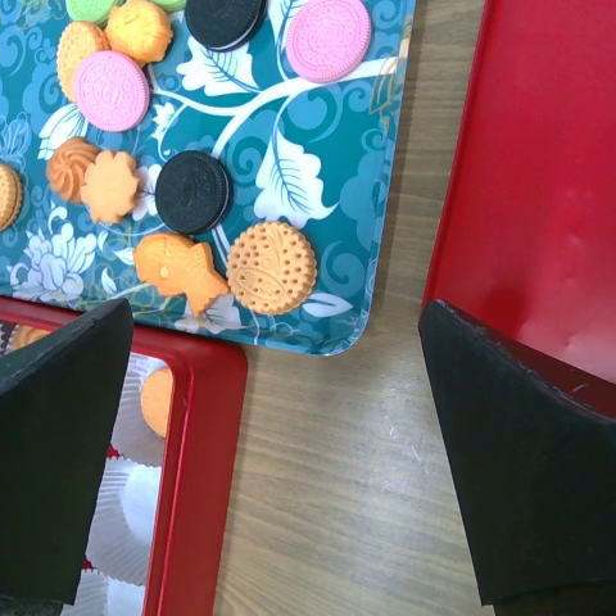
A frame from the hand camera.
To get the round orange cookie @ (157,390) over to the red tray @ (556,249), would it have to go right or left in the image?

Right.

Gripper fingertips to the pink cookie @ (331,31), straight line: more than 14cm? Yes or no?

Yes.

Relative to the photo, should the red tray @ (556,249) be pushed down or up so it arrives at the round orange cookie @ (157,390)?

Down.

